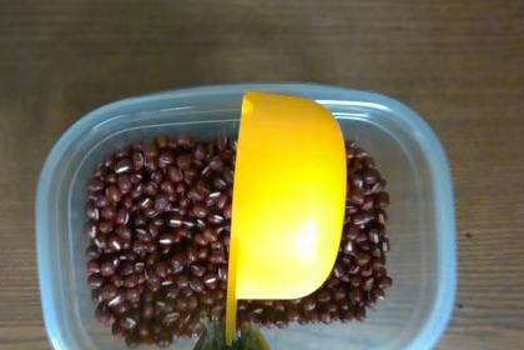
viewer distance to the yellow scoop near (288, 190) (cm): 10.7
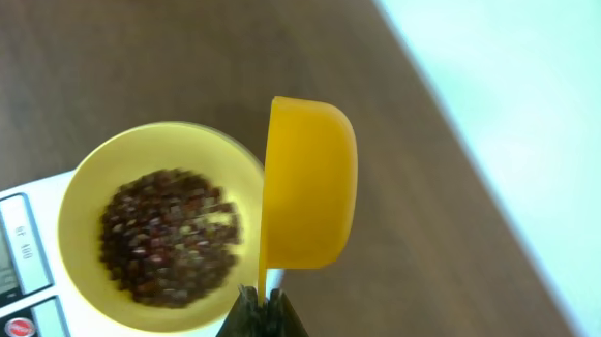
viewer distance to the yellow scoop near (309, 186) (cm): 10.7
